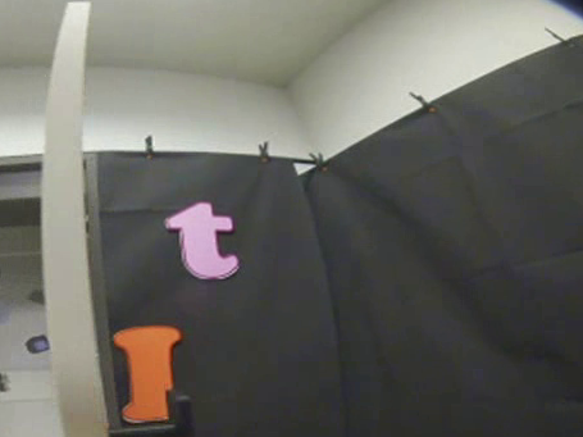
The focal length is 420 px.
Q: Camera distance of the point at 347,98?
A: Somewhere near 2022 mm.
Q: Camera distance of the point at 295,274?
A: Somewhere near 1329 mm.
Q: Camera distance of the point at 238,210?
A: Somewhere near 1339 mm.
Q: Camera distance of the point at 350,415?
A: Somewhere near 1206 mm.
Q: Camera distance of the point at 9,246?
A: Somewhere near 753 mm.
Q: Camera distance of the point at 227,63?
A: Somewhere near 2238 mm.
